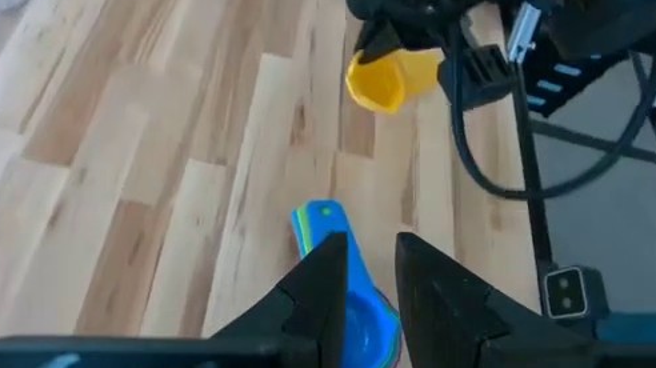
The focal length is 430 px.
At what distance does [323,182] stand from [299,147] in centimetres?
4.3

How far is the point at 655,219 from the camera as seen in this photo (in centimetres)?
179.4

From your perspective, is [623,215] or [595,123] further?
[595,123]

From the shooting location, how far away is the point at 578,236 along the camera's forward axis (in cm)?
163.0

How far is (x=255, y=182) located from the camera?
1.316ft

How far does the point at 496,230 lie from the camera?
0.451 m

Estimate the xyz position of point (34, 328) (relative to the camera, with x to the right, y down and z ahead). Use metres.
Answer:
(-0.207, 0.102, 0.307)

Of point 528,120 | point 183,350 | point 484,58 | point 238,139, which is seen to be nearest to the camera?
point 183,350

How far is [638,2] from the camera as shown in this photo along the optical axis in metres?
0.181

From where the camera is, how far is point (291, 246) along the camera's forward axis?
0.385 m

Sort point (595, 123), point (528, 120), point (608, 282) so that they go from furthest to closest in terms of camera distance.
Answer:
point (595, 123) > point (608, 282) > point (528, 120)

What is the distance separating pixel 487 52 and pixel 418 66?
10.6 cm

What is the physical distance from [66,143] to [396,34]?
0.944 feet

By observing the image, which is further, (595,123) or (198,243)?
(595,123)

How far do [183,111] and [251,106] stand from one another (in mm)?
65

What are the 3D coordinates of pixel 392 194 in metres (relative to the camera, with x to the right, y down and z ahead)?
(0.065, 0.010, 0.435)

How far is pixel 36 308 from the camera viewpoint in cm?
31.3

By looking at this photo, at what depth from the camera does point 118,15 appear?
437 mm

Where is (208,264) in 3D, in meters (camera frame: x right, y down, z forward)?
(-0.098, 0.066, 0.359)

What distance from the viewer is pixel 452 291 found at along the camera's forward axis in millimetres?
74

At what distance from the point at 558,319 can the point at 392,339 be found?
0.655 feet

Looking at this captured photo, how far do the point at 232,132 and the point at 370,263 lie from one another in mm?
179

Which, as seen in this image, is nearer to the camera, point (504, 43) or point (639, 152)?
point (504, 43)
